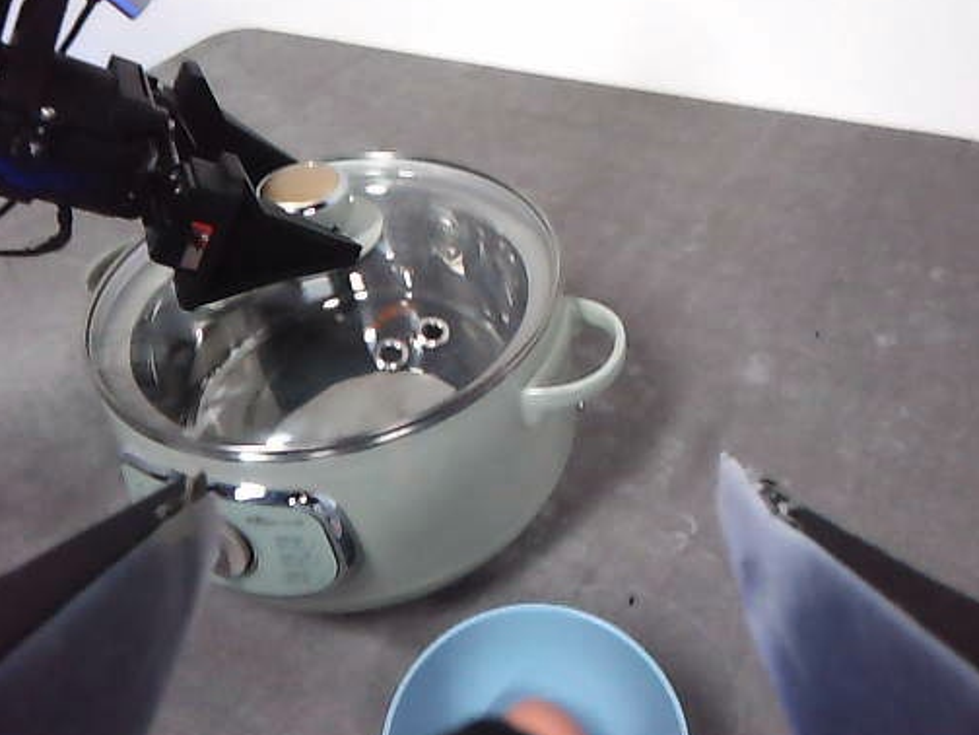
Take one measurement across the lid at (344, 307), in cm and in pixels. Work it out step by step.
True span ≈ 22.8 cm
Edge pixels: (114, 408), (545, 220)
Apparent span = sqrt((545 - 114)^2 + (408 - 220)^2) = 470 px
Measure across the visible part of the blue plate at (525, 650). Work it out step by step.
True span ≈ 11.4 cm
Edge pixels: (393, 700), (676, 700)
Apparent span = 676 - 393 = 283 px
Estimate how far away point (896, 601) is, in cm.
9.2
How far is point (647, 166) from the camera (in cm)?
74.6
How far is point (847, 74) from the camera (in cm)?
75.1
